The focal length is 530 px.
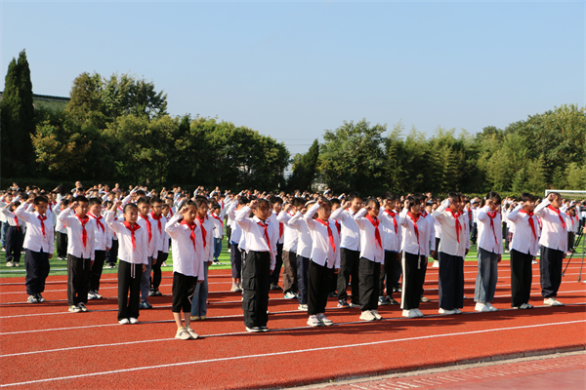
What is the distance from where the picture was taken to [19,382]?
5352 mm

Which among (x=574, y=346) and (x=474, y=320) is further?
(x=474, y=320)

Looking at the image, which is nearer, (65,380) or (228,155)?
(65,380)

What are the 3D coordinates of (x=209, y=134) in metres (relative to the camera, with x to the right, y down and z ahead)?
(-6.70, -4.90, 42.34)

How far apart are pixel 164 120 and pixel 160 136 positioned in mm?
1206

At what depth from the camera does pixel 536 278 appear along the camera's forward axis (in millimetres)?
14516

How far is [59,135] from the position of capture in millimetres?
34875

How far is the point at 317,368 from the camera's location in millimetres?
6008

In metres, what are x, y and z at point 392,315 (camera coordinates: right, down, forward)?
(1.71, 2.08, 9.10)

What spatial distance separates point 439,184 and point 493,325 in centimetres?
4578

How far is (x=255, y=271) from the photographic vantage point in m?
7.58

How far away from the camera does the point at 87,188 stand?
35469 millimetres

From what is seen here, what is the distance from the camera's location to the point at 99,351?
6.51 meters

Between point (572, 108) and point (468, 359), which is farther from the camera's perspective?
point (572, 108)

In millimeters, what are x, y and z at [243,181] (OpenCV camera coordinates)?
(-4075, -1089, 43625)

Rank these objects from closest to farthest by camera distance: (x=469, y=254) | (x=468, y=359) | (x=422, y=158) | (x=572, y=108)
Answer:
(x=468, y=359) → (x=469, y=254) → (x=422, y=158) → (x=572, y=108)

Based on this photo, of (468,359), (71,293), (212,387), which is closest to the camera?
(212,387)

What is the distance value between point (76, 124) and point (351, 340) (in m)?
34.3

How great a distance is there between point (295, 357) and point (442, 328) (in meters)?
2.89

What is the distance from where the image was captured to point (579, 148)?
5881cm

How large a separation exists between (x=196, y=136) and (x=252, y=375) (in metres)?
36.5

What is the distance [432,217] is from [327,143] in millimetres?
41687

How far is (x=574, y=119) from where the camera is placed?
203 feet
